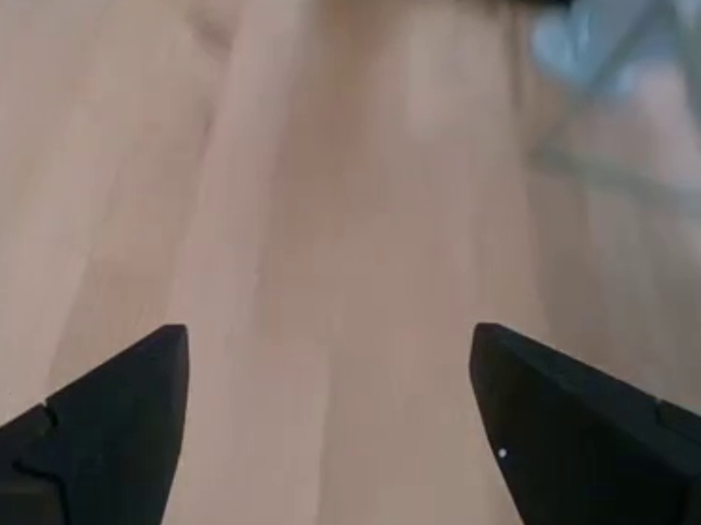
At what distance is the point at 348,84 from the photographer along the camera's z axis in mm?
475

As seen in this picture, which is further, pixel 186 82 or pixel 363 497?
pixel 186 82

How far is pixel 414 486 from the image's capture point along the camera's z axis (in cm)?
32.2

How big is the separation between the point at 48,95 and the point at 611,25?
1.475ft

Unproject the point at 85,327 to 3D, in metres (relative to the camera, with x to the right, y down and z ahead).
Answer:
(-0.136, 0.034, 0.302)

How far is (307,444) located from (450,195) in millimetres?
215

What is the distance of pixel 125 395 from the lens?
2.90 inches

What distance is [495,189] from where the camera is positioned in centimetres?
46.7

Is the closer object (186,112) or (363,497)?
(363,497)

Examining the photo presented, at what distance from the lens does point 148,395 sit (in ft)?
0.261

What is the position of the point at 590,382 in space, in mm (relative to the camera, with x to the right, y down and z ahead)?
(31, 16, 85)

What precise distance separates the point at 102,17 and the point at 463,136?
0.936 feet

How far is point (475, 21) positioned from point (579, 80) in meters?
0.108

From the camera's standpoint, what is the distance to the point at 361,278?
0.380 metres

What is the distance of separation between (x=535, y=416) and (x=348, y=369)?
10.21 inches

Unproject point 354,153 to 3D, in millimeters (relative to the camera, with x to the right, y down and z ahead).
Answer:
(2, -77, 436)

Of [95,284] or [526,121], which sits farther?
[526,121]

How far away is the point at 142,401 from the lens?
0.077 metres

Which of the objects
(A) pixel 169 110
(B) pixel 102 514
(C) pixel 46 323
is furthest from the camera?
(A) pixel 169 110

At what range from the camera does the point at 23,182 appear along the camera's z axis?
332mm

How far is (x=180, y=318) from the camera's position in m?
0.323

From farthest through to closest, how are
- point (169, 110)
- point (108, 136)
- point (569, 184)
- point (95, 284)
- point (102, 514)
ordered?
point (569, 184) > point (169, 110) > point (108, 136) > point (95, 284) > point (102, 514)

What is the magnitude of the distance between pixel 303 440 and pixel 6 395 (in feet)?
0.476
